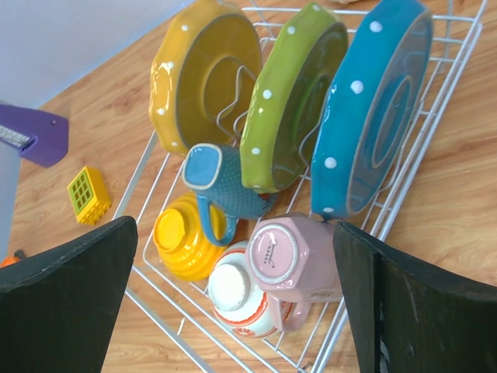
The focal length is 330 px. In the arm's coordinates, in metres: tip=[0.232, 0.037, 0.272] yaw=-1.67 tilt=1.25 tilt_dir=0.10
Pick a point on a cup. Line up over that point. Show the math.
Cup: at (290, 254)
Going straight down, the gripper lands at: (367, 265)
Gap right in the picture ≈ -0.027 m
Gap up in the picture ≈ 0.000 m
Picture right, in the arm's axes = (cos(yaw), sin(yaw)) = (cos(-1.67), sin(-1.67)) = (-0.099, -0.995)
Picture up, in the arm's axes = (-sin(yaw), cos(yaw)) = (0.995, -0.099)
Move = gap right × picture right + gap up × picture up = -0.027 × (-0.099, -0.995) + 0.000 × (0.995, -0.099) = (0.003, 0.027) m
New position = tip + move = (0.232, 0.037) + (0.003, 0.027) = (0.235, 0.064) m
Length of the move = √(0.003² + 0.027²) = 0.027 m
Lined up already (within 0.02 m)? 0.027 ≥ 0.02, so no
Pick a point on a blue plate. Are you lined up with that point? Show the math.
Blue plate: at (370, 104)
Going straight down, the gripper lands at: (367, 265)
Gap right in the picture ≈ 0.053 m
Gap up in the picture ≈ 0.084 m
Picture right, in the arm's axes = (cos(yaw), sin(yaw)) = (cos(-1.67), sin(-1.67)) = (-0.099, -0.995)
Picture up, in the arm's axes = (-sin(yaw), cos(yaw)) = (0.995, -0.099)
Move = gap right × picture right + gap up × picture up = 0.053 × (-0.099, -0.995) + 0.084 × (0.995, -0.099) = (0.078, -0.061) m
New position = tip + move = (0.232, 0.037) + (0.078, -0.061) = (0.310, -0.024) m
Length of the move = √(0.078² + (-0.061)²) = 0.099 m
Lined up (within 0.02 m)? 0.099 ≥ 0.02, so no
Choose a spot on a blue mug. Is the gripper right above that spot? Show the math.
Blue mug: at (212, 166)
Going straight down, the gripper lands at: (367, 265)
Gap right in the picture ≈ -0.114 m
Gap up in the picture ≈ 0.094 m
Picture right, in the arm's axes = (cos(yaw), sin(yaw)) = (cos(-1.67), sin(-1.67)) = (-0.099, -0.995)
Picture up, in the arm's axes = (-sin(yaw), cos(yaw)) = (0.995, -0.099)
Move = gap right × picture right + gap up × picture up = -0.114 × (-0.099, -0.995) + 0.094 × (0.995, -0.099) = (0.105, 0.104) m
New position = tip + move = (0.232, 0.037) + (0.105, 0.104) = (0.337, 0.141) m
Length of the move = √(0.105² + 0.104²) = 0.148 m
Lined up (within 0.02 m)? 0.148 ≥ 0.02, so no
